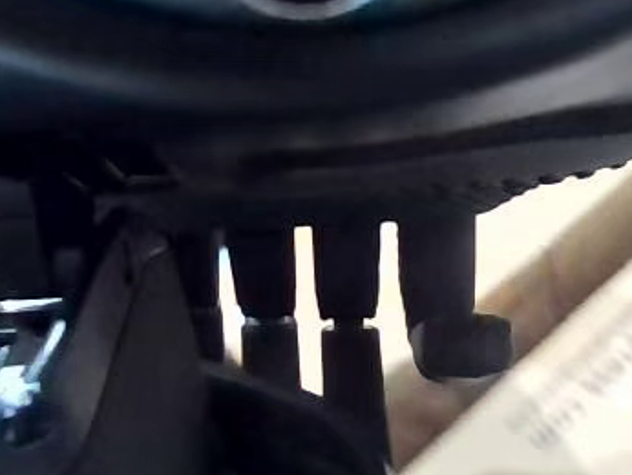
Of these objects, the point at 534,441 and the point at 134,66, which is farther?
the point at 534,441

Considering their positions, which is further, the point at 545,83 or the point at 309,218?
the point at 309,218

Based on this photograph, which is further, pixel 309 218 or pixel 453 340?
pixel 453 340

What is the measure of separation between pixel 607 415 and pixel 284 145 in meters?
0.142

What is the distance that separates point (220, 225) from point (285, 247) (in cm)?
4.2

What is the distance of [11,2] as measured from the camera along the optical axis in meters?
0.047

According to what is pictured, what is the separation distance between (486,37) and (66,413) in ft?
0.181

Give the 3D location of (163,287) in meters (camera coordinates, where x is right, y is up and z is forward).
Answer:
(-0.021, -0.007, 0.074)

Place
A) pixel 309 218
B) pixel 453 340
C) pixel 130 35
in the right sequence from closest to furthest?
pixel 130 35
pixel 309 218
pixel 453 340

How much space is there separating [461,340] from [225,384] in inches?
2.02

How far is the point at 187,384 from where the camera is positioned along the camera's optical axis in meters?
0.079

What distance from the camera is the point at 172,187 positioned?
6.8cm

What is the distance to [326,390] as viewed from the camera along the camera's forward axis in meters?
0.120

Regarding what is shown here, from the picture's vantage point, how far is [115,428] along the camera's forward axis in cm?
6.4

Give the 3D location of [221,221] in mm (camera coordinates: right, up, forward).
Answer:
(-14, 2, 79)

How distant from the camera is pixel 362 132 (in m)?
0.058

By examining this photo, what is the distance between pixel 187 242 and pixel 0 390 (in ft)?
0.196

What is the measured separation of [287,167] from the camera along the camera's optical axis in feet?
0.203

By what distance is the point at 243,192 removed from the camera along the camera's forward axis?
0.068 metres

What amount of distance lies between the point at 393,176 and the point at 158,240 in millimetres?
33

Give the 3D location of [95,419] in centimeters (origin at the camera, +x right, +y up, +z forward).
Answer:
(-2.6, -2.1, 6.0)

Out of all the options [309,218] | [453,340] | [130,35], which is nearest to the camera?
[130,35]

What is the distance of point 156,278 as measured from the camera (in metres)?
0.073
